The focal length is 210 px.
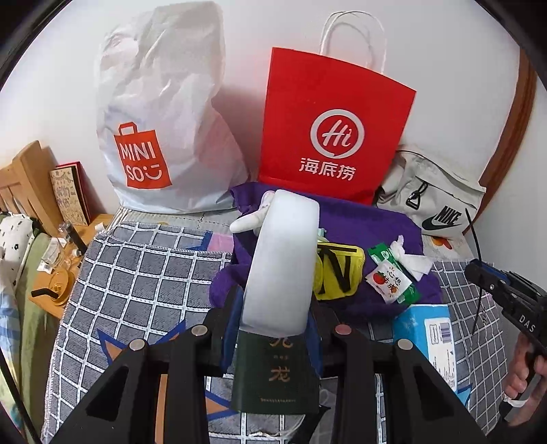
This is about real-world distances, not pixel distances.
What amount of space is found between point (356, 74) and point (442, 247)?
438mm

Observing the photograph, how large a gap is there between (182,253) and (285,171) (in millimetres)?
217

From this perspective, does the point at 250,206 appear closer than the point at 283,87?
No

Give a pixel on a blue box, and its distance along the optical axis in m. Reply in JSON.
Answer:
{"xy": [430, 335], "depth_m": 0.191}

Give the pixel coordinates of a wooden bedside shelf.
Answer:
[41,283]

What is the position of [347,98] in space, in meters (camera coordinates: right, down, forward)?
(0.110, -0.198, 0.236)

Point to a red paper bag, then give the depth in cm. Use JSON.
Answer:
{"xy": [335, 133], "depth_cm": 28.2}

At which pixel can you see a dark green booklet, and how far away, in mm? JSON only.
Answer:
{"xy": [277, 372], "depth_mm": 159}

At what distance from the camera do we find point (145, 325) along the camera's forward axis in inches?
8.52

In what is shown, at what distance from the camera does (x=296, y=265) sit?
0.103m

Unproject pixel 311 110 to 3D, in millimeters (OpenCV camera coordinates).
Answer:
(60, -183, 258)

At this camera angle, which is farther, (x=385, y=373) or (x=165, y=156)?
(x=165, y=156)

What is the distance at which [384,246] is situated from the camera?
0.346 m

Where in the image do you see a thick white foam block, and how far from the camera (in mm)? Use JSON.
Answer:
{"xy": [281, 252], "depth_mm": 105}

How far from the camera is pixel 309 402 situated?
0.142m

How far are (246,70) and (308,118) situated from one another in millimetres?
169

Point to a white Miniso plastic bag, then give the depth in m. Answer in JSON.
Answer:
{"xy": [164, 113], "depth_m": 0.186}

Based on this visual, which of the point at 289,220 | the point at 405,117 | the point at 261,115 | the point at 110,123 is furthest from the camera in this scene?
the point at 261,115

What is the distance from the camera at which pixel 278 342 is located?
0.584 ft

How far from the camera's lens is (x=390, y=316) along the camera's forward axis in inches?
9.76

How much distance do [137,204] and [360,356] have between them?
0.384m

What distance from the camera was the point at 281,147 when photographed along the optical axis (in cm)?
31.2

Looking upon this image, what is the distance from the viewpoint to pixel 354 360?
61 millimetres
